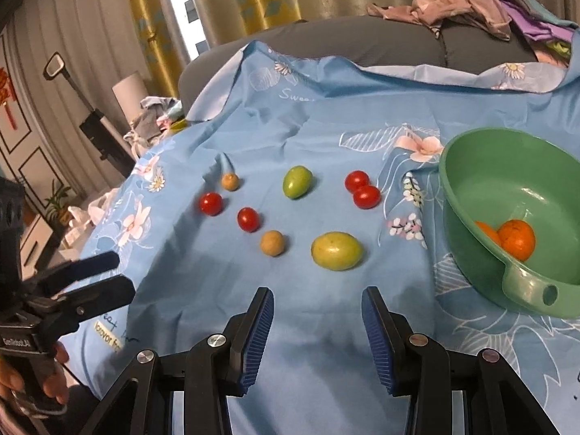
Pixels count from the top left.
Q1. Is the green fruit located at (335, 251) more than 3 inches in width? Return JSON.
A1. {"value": false}

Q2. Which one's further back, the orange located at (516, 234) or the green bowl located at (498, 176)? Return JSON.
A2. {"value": "green bowl"}

